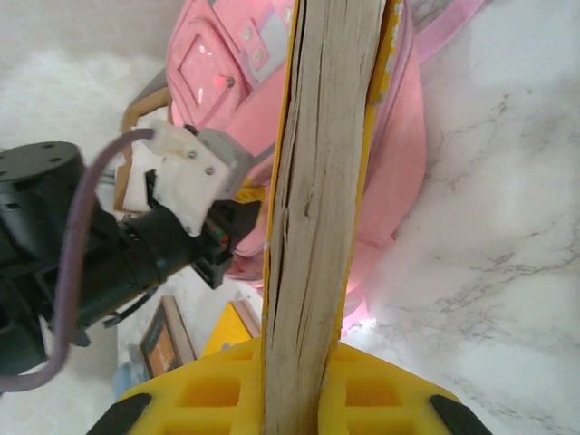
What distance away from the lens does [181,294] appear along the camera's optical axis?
1.988ft

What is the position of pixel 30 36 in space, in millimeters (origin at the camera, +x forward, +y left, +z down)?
(534, 392, -277)

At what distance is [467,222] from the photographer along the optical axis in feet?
0.944

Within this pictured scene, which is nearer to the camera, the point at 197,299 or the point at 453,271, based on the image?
the point at 453,271

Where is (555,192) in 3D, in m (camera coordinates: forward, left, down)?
(0.247, -0.186, -0.020)

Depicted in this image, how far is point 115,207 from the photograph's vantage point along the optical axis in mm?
733

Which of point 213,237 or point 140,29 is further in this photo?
point 140,29

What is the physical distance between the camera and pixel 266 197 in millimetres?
345

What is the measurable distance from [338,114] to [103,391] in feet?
3.102

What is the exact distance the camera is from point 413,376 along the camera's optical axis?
0.071 m

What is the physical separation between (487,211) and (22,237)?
0.317 m

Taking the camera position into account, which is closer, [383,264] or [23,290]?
[23,290]

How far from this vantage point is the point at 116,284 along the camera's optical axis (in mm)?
243

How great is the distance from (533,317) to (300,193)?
26.1cm

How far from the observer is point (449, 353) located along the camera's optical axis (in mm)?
286

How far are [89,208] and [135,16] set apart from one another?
460mm

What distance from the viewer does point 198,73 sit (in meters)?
0.497
